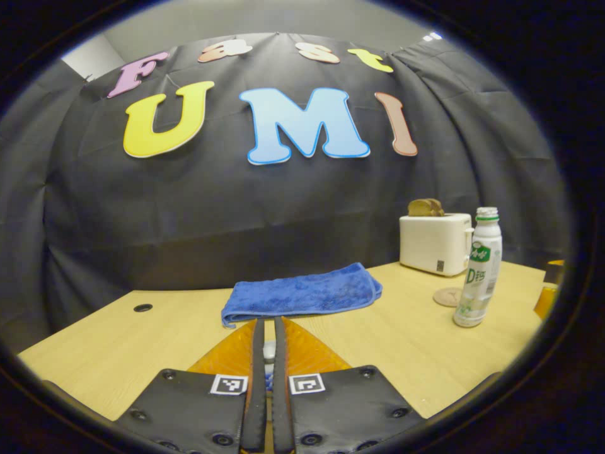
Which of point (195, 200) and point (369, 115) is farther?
point (369, 115)

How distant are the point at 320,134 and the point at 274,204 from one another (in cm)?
30.4

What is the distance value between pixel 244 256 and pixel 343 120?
613 millimetres

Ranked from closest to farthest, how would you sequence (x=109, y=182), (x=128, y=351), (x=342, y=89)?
(x=128, y=351), (x=109, y=182), (x=342, y=89)

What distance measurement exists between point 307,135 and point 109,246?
2.610ft

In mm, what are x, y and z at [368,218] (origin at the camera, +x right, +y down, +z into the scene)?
(213, -31, 622)

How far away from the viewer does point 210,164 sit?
524mm

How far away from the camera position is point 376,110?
63.9 centimetres

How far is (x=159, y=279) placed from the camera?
1.684ft

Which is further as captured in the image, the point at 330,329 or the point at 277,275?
the point at 277,275

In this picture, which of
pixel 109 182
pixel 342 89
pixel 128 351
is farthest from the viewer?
pixel 342 89

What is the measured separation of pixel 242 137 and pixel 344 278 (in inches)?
21.36

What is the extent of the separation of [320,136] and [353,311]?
0.567m

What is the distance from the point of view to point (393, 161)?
2.109 ft

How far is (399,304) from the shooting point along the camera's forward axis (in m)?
0.378

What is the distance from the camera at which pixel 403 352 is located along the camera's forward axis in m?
0.223

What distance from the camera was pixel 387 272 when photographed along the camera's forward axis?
0.583 metres

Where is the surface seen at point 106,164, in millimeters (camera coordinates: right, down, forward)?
(-667, -269, 418)

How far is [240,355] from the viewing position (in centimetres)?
6.9

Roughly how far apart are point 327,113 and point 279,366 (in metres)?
0.744

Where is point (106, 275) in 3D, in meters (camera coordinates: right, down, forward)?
(-0.700, 0.201, 0.449)

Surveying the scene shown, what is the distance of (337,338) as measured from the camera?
0.970ft

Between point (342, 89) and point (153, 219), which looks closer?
point (153, 219)
